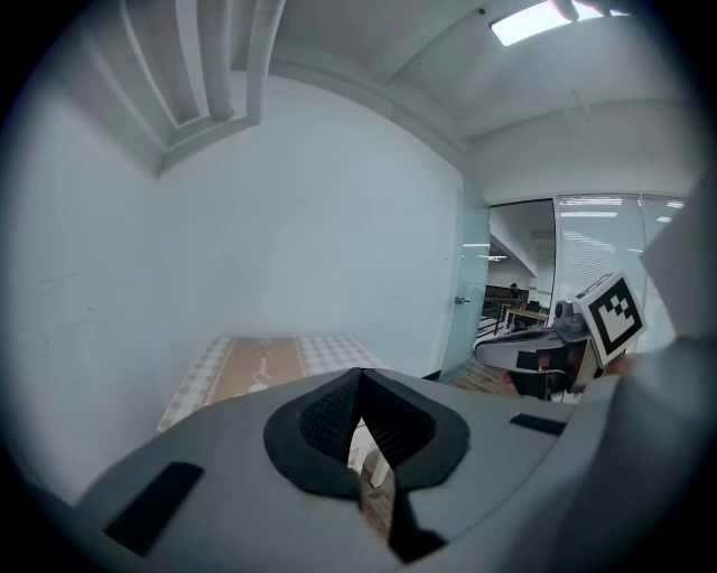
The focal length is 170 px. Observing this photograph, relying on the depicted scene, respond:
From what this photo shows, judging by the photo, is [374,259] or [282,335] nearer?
[282,335]

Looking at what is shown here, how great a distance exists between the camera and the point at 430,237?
1.384 m

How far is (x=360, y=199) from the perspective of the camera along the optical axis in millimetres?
1017

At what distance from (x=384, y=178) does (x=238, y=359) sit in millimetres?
1367

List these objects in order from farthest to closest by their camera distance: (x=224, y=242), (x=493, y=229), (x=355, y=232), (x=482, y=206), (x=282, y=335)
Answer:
(x=493, y=229) > (x=482, y=206) > (x=355, y=232) > (x=282, y=335) > (x=224, y=242)

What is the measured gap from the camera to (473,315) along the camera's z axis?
185.9cm

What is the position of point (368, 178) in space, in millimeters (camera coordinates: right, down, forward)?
(50, -731, 1020)

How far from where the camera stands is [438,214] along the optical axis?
1404 mm

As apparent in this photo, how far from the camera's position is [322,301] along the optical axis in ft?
3.231

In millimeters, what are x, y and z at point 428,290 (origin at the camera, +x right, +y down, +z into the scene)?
(609, 29, 1457)

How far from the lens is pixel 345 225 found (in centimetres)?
99.6

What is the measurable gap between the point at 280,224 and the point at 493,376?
2887 mm

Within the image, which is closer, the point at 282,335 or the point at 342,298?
the point at 282,335

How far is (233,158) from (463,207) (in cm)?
204.7

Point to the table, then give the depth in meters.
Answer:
(263, 364), 0.590 meters

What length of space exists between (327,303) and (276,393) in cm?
94.7

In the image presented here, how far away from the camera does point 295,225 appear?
2.804 feet

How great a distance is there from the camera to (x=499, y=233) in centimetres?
211.1
